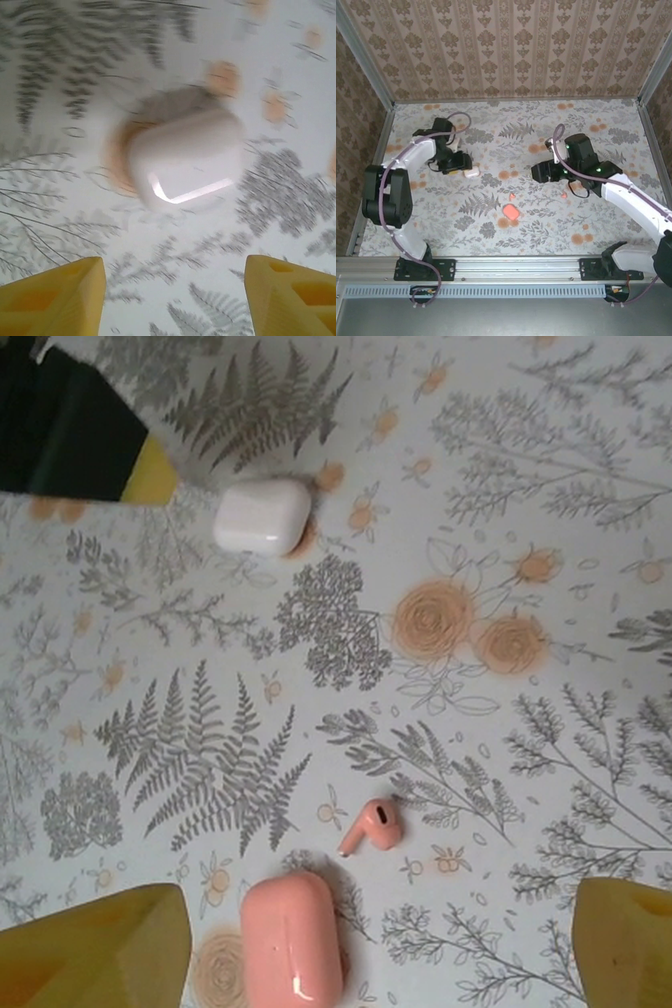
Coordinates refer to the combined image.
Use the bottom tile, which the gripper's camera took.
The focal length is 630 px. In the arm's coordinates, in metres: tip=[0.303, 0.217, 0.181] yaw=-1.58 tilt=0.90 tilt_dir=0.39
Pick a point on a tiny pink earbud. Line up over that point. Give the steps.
Tiny pink earbud: pixel (373, 824)
Spot straight below the gripper: (578, 908)
Offset right in the image ≈ -0.078 m
Offset up in the image ≈ 0.036 m
Image right, in the arm's axes = (cos(yaw), sin(yaw)) = (cos(-1.58), sin(-1.58)) = (-0.009, -1.000)
Image up, in the arm's axes = (-sin(yaw), cos(yaw)) = (1.000, -0.009)
Move = offset right × image right + offset up × image up = -0.078 × (-0.009, -1.000) + 0.036 × (1.000, -0.009) = (0.037, 0.078) m
Target = tip + move = (0.303, 0.217) + (0.037, 0.078) = (0.340, 0.295) m
Length of the move = √(0.037² + 0.078²) = 0.086 m
Already lined up (within 0.02 m)? 0.086 ≥ 0.02, so no
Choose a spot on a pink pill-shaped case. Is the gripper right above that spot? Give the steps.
Pink pill-shaped case: pixel (292, 946)
Spot straight below the gripper: (578, 908)
Offset right in the image ≈ -0.113 m
Offset up in the image ≈ -0.012 m
Image right, in the arm's axes = (cos(yaw), sin(yaw)) = (cos(-1.58), sin(-1.58)) = (-0.009, -1.000)
Image up, in the arm's axes = (-sin(yaw), cos(yaw)) = (1.000, -0.009)
Move = offset right × image right + offset up × image up = -0.113 × (-0.009, -1.000) + (-0.012) × (1.000, -0.009) = (-0.011, 0.113) m
Target = tip + move = (0.303, 0.217) + (-0.011, 0.113) = (0.292, 0.330) m
Length of the move = √((-0.011)² + 0.113²) = 0.114 m
Lined up (within 0.02 m)? 0.114 ≥ 0.02, so no
